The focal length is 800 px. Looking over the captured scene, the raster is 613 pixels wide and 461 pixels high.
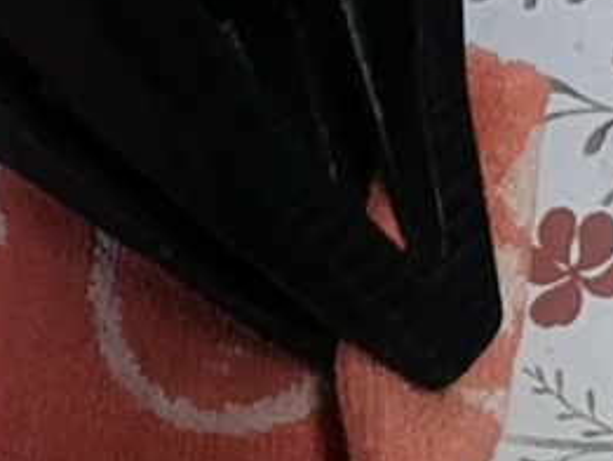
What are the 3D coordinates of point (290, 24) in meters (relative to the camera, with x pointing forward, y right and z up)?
(0.101, -0.002, 0.026)

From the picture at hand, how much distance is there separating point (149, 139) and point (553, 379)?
0.225ft

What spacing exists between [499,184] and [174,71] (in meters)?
0.058

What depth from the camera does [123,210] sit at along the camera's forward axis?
94mm

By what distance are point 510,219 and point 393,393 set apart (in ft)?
0.108

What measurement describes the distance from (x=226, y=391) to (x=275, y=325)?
0.61 inches

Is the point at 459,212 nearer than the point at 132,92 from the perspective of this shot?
No

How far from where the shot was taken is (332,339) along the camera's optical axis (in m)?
0.103

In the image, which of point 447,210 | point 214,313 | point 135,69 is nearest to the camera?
point 135,69

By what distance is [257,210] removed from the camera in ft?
0.259

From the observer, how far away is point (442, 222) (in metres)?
0.094

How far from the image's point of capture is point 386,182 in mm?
99

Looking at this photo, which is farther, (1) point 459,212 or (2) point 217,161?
(1) point 459,212

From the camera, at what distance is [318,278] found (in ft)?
0.281

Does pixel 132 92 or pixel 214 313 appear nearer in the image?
pixel 132 92

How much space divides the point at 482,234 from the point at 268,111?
1.39 inches

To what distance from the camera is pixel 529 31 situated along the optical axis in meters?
0.131

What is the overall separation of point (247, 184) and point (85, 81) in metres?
0.018

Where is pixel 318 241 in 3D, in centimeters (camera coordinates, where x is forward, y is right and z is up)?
(8.3, 0.1, -0.1)

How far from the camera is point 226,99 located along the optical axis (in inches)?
2.89

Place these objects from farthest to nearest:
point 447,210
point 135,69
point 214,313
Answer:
point 214,313 > point 447,210 > point 135,69

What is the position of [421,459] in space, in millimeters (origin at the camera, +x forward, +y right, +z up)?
(93, 13, -28)

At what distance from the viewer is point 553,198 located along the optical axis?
0.120 meters
